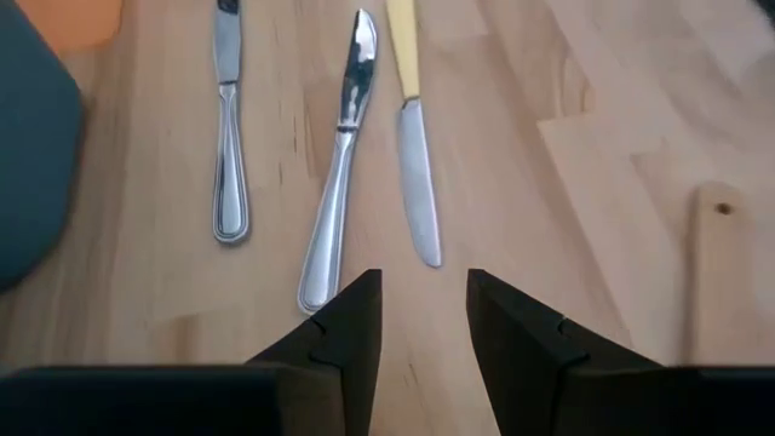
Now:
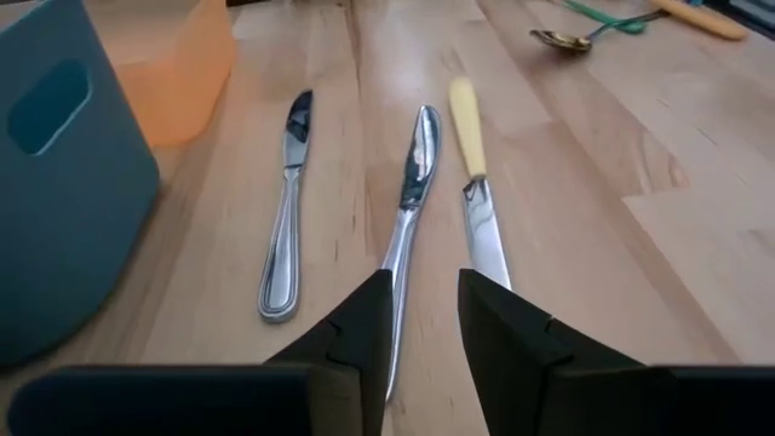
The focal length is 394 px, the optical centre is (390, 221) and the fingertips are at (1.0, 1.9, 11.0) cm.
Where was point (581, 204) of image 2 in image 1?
[502, 127]
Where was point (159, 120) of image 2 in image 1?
[61, 22]
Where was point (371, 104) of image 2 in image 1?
[305, 7]
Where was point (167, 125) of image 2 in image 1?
[74, 29]
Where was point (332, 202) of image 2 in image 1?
[272, 123]
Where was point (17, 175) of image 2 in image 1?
out of view
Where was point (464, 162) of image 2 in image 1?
[399, 80]
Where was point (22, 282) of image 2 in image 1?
out of view
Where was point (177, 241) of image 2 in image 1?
[119, 165]
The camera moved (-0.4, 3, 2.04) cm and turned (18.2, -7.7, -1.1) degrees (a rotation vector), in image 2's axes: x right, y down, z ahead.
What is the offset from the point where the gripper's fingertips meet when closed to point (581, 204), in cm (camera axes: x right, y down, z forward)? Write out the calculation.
Same point in image 1: (502, 127)
Lens distortion: small
Without the rotation = (502, 127) rotated by (-18.2, 7.7, 1.1) degrees = (559, 255)
Shift in y = 255 − 204 = 51 px
Pixels from centre = 255 − 221 = 34 px
Depth = (focal length × move down − pixels from centre × move ahead) ÷ shift = (394 × 3 − 34 × 2.04) ÷ 51 = (1182 − 69.36) ÷ 51 = 1112.64 ÷ 51 = 21.8 cm
Right of the camera = (x − centre x) × depth ÷ focal length = (581 − 390) × 21.8 ÷ 394 = 10.6 cm
Down from the camera = (y − centre y) × depth ÷ focal length = (204 − 221) × 21.8 ÷ 394 = -0.9 cm
Offset = (right, down, depth) − fingertips = (10.6, -0.9, 21.8) − (1.0, 1.9, 11.0) = (9.6, -2.8, 10.8) cm
Between the fingers? no
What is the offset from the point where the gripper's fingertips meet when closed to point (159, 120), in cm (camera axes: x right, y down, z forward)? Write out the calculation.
Same point in image 1: (61, 22)
Lens distortion: small
Without the rotation = (61, 22) rotated by (-18.2, 7.7, 1.1) degrees = (169, 167)
Shift in y = 167 − 120 = 47 px
Pixels from centre = 167 − 221 = -54 px
Depth = (focal length × move down − pixels from centre × move ahead) ÷ shift = (394 × 3 − (-54) × 2.04) ÷ 47 = (1182 − (-110.16)) ÷ 47 = 1292.16 ÷ 47 = 27.5 cm
Right of the camera ≈ -16.4 cm
Down from the camera ≈ -7.1 cm
Offset = (right, down, depth) − fingertips = (-16.4, -7.1, 27.5) − (1.0, 1.9, 11.0) = (-17.4, -9.0, 16.5) cm
Between the fingers? no
